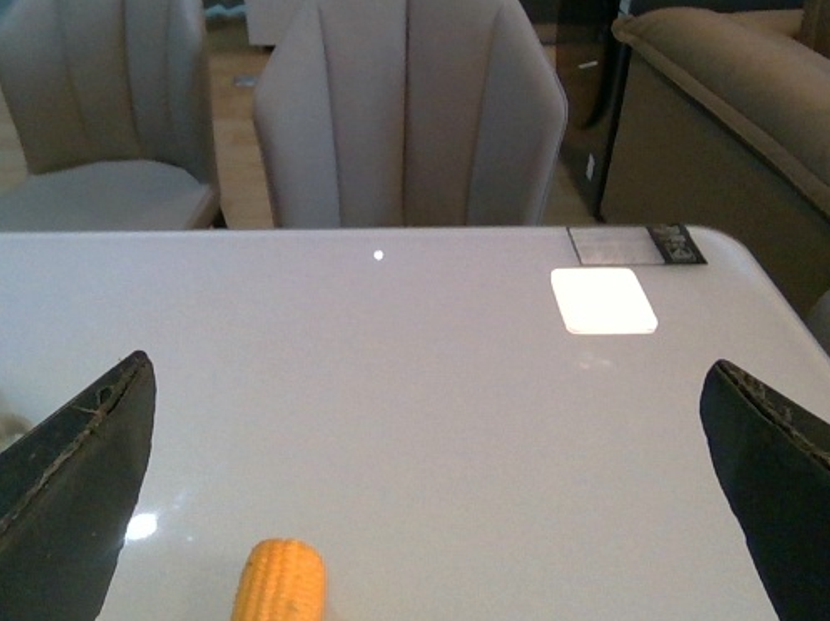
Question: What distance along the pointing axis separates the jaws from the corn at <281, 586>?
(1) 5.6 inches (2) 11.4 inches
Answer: 1

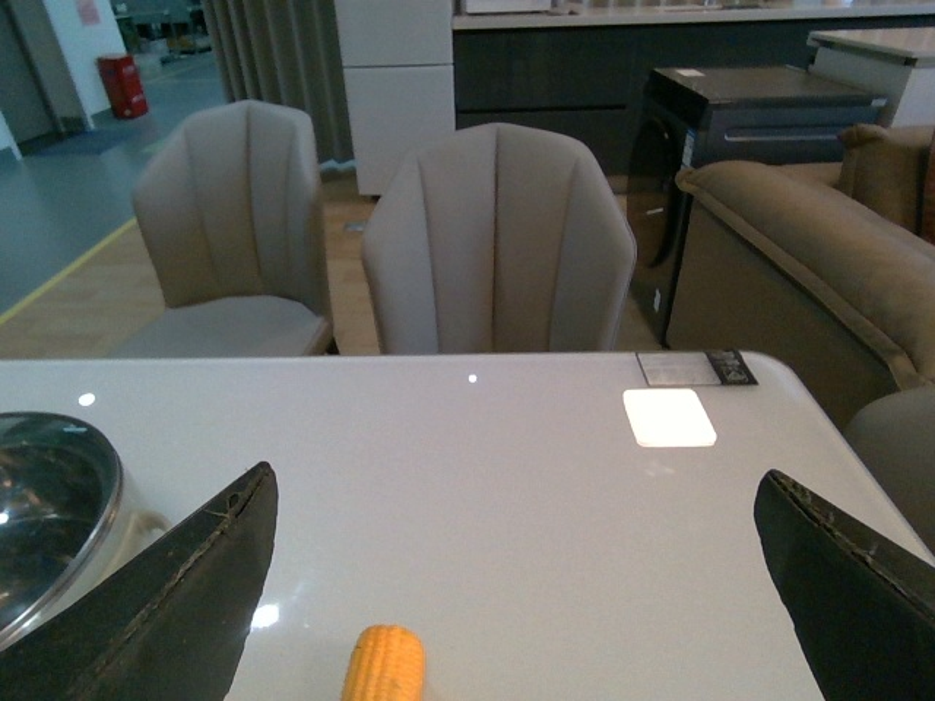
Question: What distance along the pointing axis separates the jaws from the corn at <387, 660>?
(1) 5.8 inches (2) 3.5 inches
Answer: 1

